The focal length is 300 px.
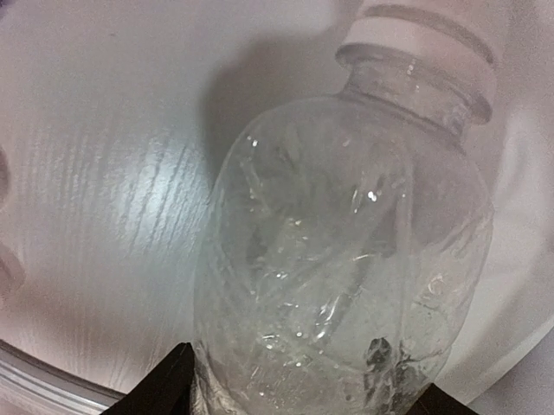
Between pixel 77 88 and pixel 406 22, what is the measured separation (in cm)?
11.3

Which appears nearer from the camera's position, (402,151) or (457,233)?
(402,151)

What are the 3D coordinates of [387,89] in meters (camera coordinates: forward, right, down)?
(0.090, 0.037, -0.039)

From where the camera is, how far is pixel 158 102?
0.280ft

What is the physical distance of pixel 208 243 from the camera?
11.0 cm

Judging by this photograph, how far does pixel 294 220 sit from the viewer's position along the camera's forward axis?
4.13 inches

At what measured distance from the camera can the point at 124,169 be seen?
0.094 meters

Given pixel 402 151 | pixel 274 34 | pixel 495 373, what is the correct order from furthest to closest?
pixel 495 373 > pixel 402 151 > pixel 274 34

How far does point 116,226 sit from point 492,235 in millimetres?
179

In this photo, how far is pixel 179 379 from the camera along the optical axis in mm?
73

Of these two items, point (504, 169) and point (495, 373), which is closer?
point (504, 169)

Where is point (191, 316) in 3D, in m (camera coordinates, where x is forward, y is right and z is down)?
(0.129, -0.041, 0.052)

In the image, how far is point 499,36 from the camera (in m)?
0.082

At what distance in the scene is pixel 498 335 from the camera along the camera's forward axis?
0.617 feet

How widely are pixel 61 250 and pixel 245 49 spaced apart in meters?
0.113

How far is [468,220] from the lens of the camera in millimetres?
120

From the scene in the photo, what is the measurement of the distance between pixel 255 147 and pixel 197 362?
7.5cm

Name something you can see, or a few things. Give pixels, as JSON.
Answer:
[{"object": "plain clear bottle", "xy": [342, 259]}]
